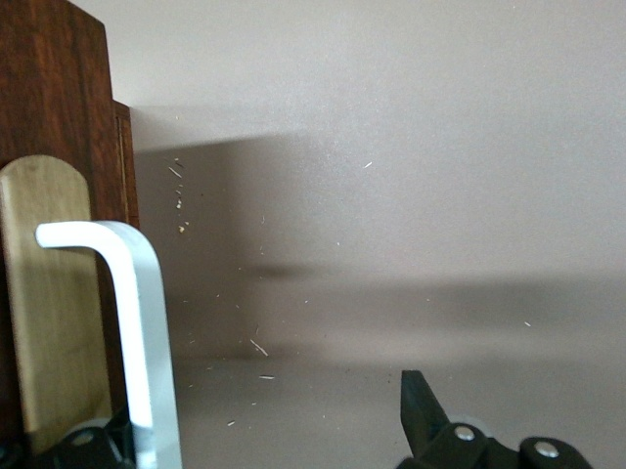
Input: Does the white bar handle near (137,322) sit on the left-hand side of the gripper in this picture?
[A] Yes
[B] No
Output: A
